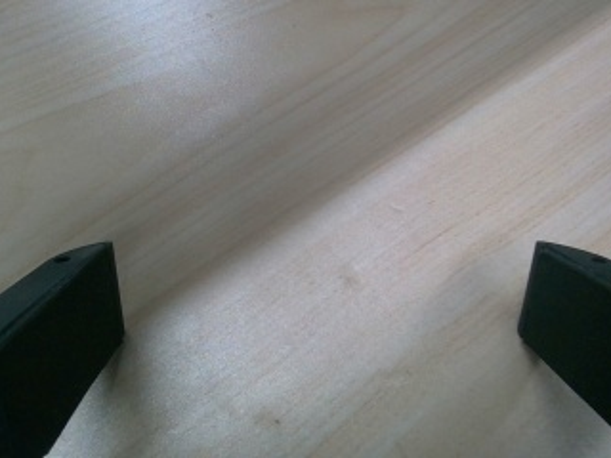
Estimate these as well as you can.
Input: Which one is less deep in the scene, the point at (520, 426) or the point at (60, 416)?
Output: The point at (60, 416) is nearer.
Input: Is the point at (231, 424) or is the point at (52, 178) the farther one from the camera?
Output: I think the point at (52, 178).
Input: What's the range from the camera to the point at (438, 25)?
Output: Roughly 7 inches from the viewpoint.
